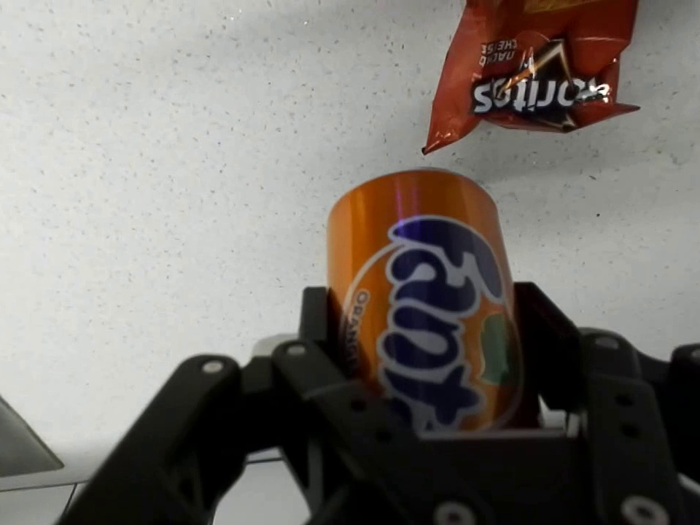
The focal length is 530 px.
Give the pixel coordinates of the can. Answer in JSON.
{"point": [422, 291]}
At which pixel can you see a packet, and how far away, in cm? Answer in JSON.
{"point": [534, 68], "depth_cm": 30.0}
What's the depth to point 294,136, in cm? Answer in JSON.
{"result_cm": 38.3}
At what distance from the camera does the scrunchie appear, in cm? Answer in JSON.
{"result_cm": null}
